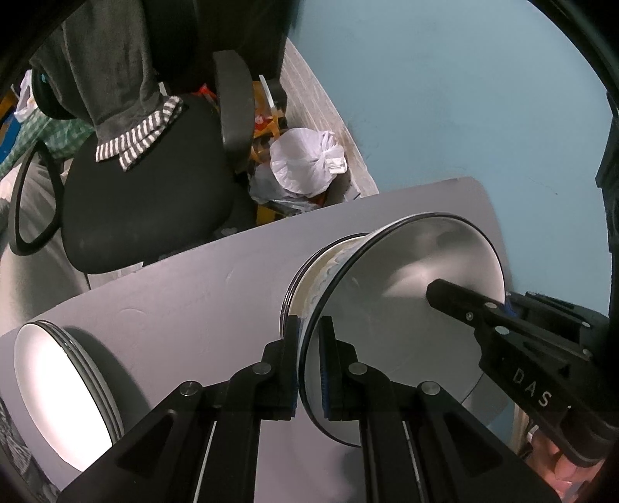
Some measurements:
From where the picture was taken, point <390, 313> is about 13 centimetres away.
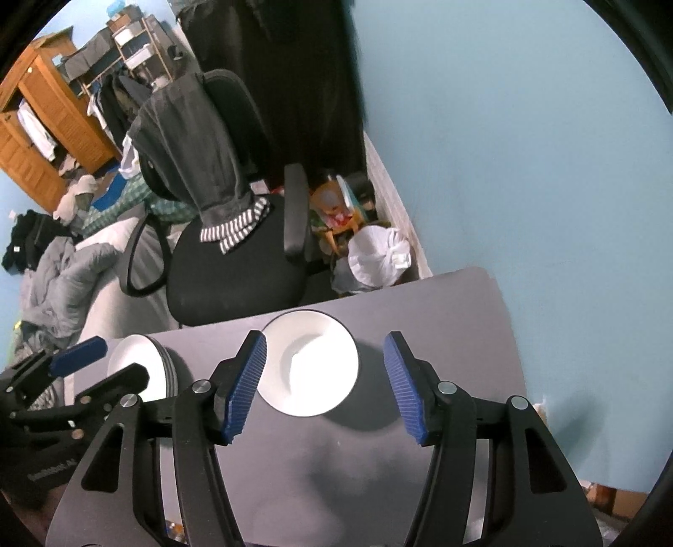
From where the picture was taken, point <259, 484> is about 26 centimetres away.
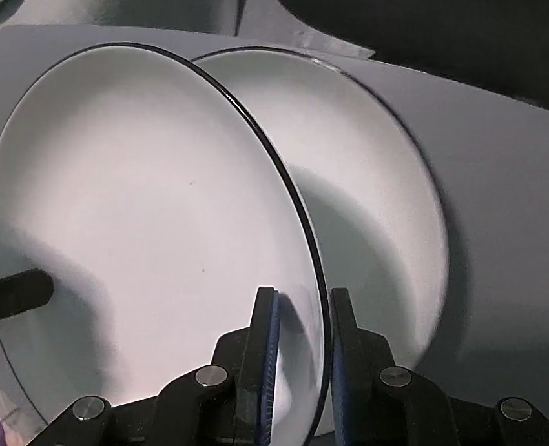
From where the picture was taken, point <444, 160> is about 16 centimetres away.
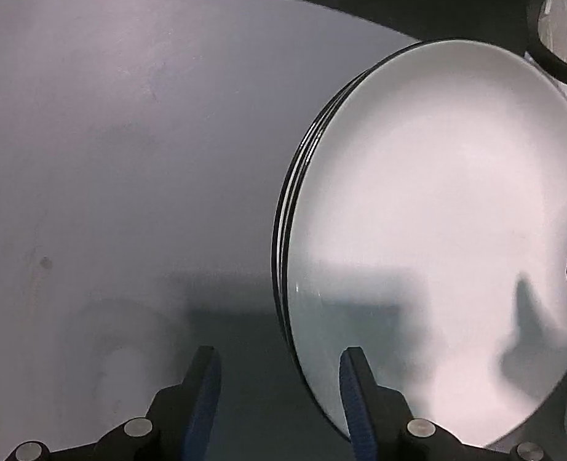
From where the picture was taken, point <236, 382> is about 16 centimetres away.
